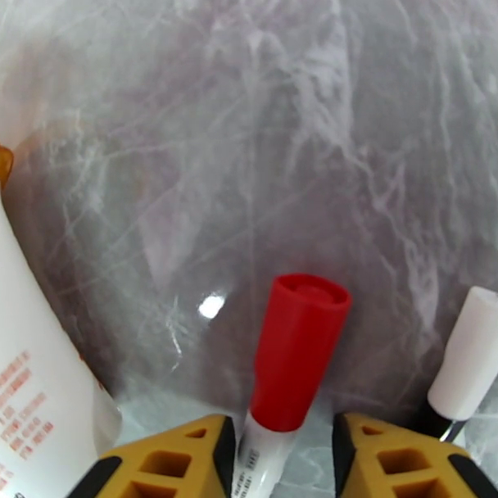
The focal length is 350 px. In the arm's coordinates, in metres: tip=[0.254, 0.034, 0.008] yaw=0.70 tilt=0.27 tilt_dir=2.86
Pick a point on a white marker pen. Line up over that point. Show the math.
White marker pen: at (268, 442)
Spot straight below the gripper: (295, 427)
Gap right in the picture ≈ -0.006 m
Gap up in the picture ≈ 0.004 m
Picture right, in the arm's axes = (cos(yaw), sin(yaw)) = (cos(0.70), sin(0.70)) = (0.765, 0.644)
Picture up, in the arm's axes = (-sin(yaw), cos(yaw)) = (-0.644, 0.765)
Move = gap right · picture right + gap up · picture up = -0.006 · (0.765, 0.644) + 0.004 · (-0.644, 0.765) = (-0.007, -0.001) m
New position = tip + move = (0.254, 0.034) + (-0.007, -0.001) = (0.247, 0.033) m
Distance to move = √((-0.007)² + (-0.001)²) = 0.007 m
Lined up to begin with (within 0.02 m)? 0.007 < 0.02, so yes
